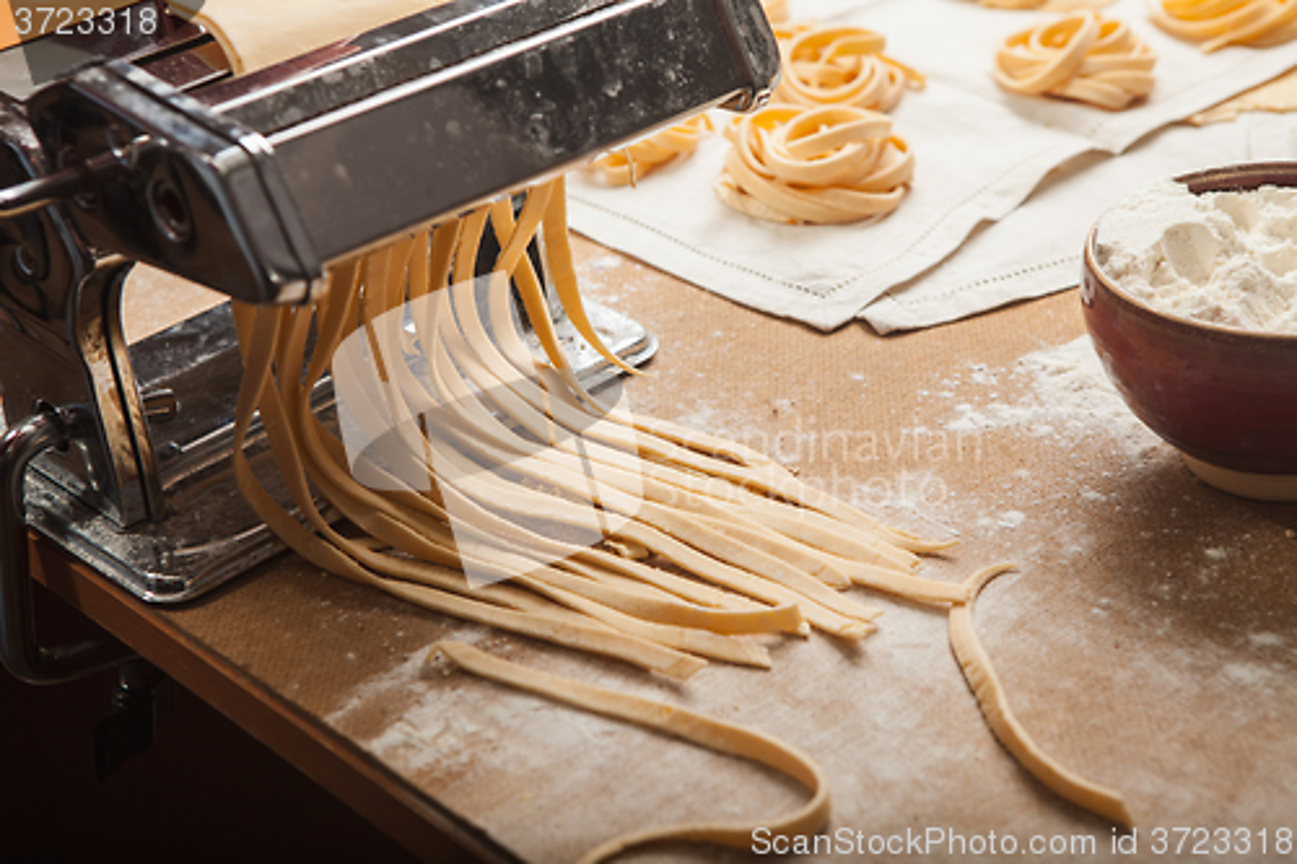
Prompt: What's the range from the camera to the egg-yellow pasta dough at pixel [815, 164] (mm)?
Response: 703 mm

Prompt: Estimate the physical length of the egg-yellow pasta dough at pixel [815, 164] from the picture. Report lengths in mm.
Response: 75 mm

